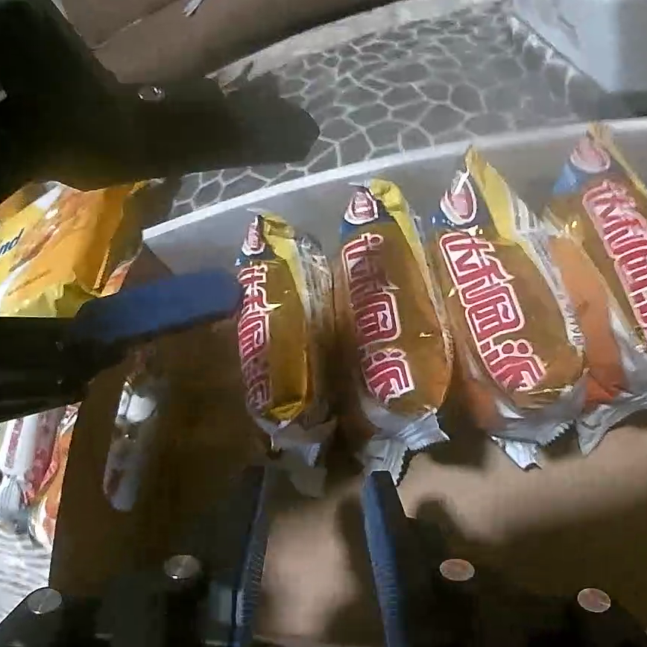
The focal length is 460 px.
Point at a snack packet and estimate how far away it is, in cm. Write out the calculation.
Pixel: (285, 320)
Opposite edges: (238, 340), (331, 339)
Apparent size = √((331 − 238)² + (340 − 339)²) = 93 px
Real size ≈ 3.0 cm
Distance = focal length × real size ÷ apparent size = 460 × 3.0 ÷ 93 = 14.8 cm
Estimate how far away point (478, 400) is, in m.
0.12
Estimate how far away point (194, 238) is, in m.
0.20
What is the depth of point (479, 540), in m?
0.14
